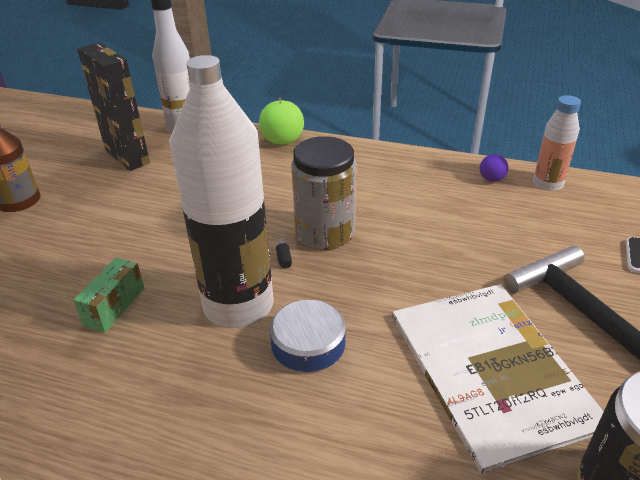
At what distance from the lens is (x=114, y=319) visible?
733 mm

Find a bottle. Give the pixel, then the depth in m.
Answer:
(558, 145), 0.881 m

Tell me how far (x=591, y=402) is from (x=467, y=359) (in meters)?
0.129

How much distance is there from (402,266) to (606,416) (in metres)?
0.345

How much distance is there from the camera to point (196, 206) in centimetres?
61.7

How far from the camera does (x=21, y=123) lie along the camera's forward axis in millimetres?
1131

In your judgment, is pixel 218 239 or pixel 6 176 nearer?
pixel 218 239

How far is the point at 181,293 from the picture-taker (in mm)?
772

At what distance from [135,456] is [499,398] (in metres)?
0.370

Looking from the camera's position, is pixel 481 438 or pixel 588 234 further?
pixel 588 234

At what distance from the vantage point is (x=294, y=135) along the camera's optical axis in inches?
40.30

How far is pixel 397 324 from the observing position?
718mm

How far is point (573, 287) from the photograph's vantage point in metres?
0.731

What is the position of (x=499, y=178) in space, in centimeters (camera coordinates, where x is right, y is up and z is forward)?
(27.4, 9.4, 93.2)

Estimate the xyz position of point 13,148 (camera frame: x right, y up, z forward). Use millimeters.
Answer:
(-437, 131, 870)

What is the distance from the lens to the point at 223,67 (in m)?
3.044

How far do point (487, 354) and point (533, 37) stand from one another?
3.021 meters

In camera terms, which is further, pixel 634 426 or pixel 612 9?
pixel 612 9
